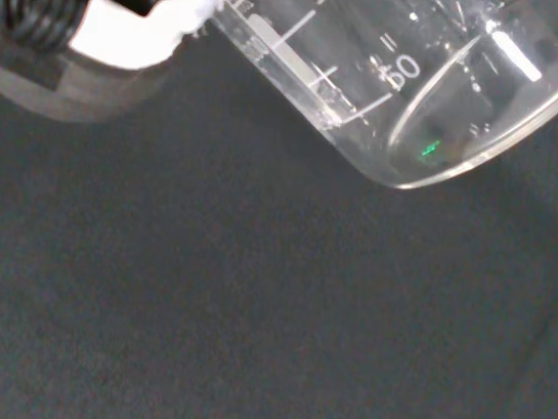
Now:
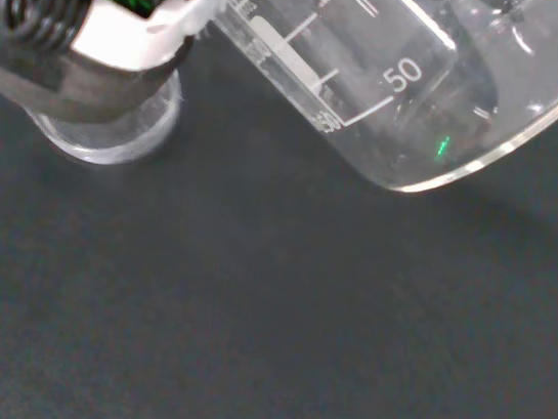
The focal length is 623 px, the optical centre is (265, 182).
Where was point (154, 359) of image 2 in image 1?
[136, 266]
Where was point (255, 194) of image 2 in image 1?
[251, 101]
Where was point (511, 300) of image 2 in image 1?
[468, 231]
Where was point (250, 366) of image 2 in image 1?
[233, 278]
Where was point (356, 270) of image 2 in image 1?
[341, 192]
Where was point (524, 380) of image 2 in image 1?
[467, 302]
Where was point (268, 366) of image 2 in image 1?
[250, 279]
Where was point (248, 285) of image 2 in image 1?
[236, 198]
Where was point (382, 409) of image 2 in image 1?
[348, 322]
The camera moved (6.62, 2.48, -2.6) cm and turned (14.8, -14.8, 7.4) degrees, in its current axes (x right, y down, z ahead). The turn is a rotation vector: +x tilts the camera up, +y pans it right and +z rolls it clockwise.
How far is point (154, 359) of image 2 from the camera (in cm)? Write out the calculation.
Same point in image 1: (136, 266)
Lens distortion: small
With the camera's turn undone = (136, 266) rotated by (-14.8, 14.8, -7.4) degrees = (319, 444)
Shift in x = 319 - 154 = 165 px
Pixels from centre = 319 - 265 = 54 px
Depth = (focal length · move right - pixels from centre · move ahead) / shift = (623 · 6.62 - 54 · (-2.6)) / 165 = (4124.26 - (-140.4)) / 165 = 4264.66 / 165 = 25.8 cm
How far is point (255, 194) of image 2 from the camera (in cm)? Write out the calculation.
Same point in image 1: (251, 101)
Lens distortion: small
With the camera's turn undone = (251, 101) rotated by (-14.8, 14.8, -7.4) degrees = (415, 255)
Shift in x = 415 - 255 = 160 px
Pixels from centre = 415 - 265 = 150 px
Depth = (focal length · move right - pixels from centre · move ahead) / shift = (623 · 6.62 - 150 · (-2.6)) / 160 = (4124.26 - (-390)) / 160 = 4514.26 / 160 = 28.2 cm
